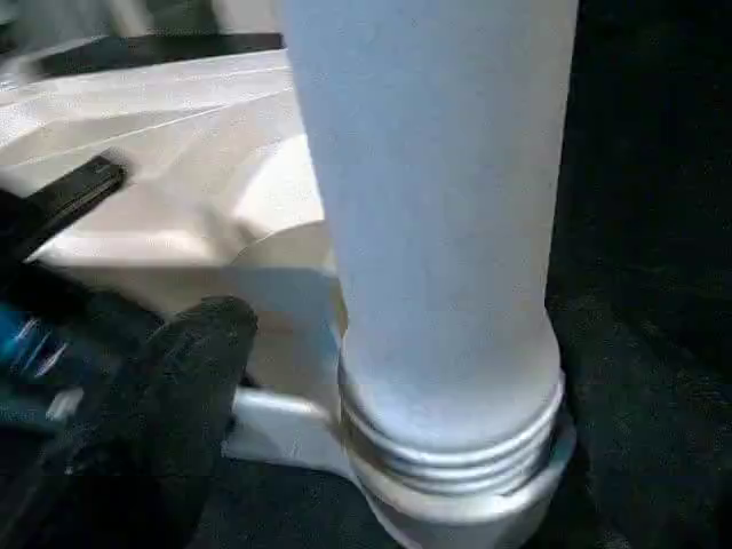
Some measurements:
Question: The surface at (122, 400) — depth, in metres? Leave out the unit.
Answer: 0.062

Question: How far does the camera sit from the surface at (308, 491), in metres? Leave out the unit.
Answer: 0.152

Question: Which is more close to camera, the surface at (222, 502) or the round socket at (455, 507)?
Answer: round socket at (455, 507)

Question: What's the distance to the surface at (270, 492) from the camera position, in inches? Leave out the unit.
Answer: 6.0

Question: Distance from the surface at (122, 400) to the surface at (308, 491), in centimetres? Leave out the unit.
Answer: 10.6

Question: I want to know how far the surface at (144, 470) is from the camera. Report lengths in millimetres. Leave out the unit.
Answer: 59

